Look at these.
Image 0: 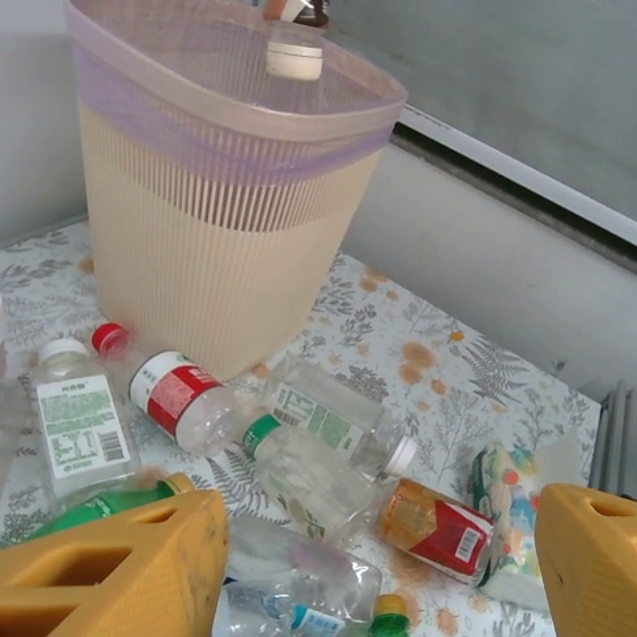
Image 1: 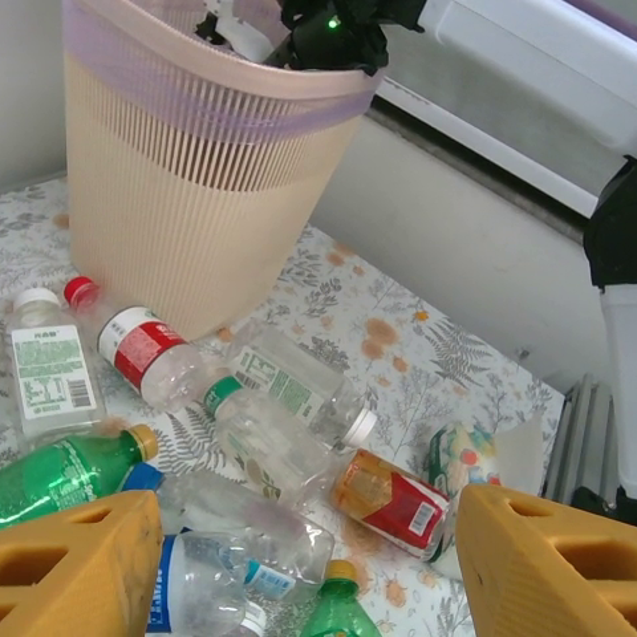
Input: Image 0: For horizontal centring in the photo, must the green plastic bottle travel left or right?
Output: Right
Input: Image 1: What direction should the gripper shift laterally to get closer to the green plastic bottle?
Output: Left
